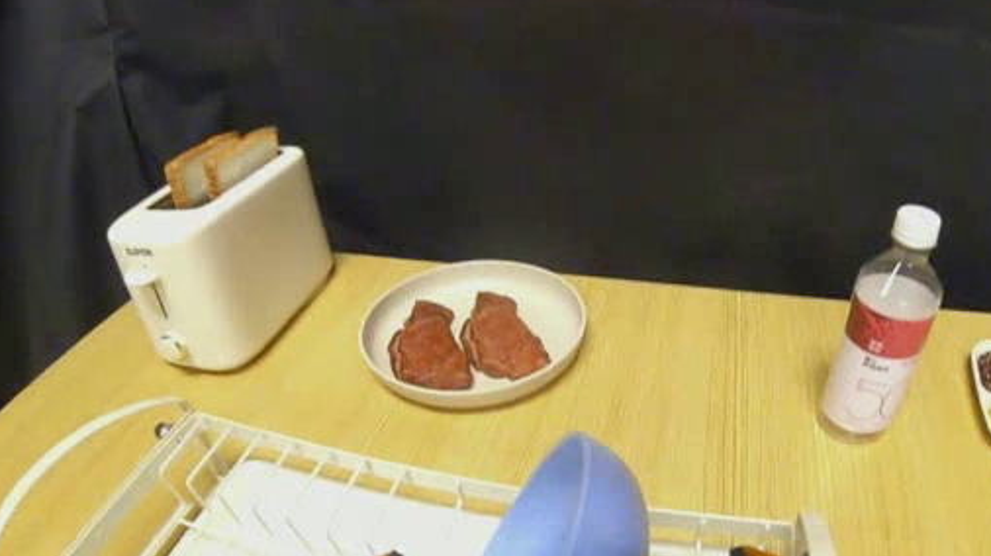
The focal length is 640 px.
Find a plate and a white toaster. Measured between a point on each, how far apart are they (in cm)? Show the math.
Plate: at (533, 286), depth ≈ 62.9 cm
White toaster: at (228, 261), depth ≈ 48.7 cm
Offset in the image plane ≈ 25.3 cm
Depth offset = 62.9 - 48.7 = 14.2 cm
Distance = √(offset in the image plane² + depth offset²) = √(25.3² + 14.2²) = 29.0 cm
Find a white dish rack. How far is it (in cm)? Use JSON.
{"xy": [245, 511], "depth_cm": 37.9}
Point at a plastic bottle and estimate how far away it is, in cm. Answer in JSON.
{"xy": [899, 290], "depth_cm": 36.9}
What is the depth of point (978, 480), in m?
0.386
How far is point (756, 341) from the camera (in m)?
0.559
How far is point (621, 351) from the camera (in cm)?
56.0
